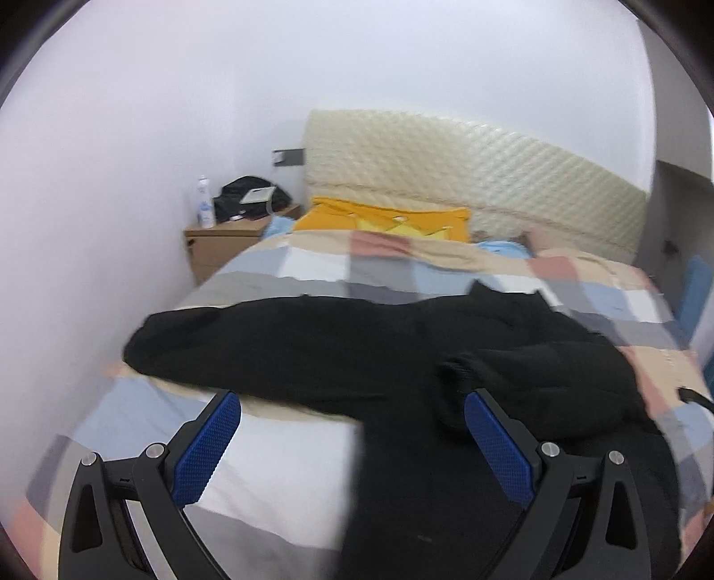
How far away does the spot at (413, 236) sit from the point where this was shot in centimeters?
Maybe 80.7 centimetres.
Which has the larger distance to the camera, the spot at (427, 472) or the spot at (161, 419)?
That's the spot at (161, 419).
Find the distance between the spot at (396, 429) and the spot at (413, 236). Answer in centimeters.
Approximately 64.2 centimetres.
Estimate the camera's range to the spot at (396, 429). Answer in centimeters.
Around 29.9 centimetres.
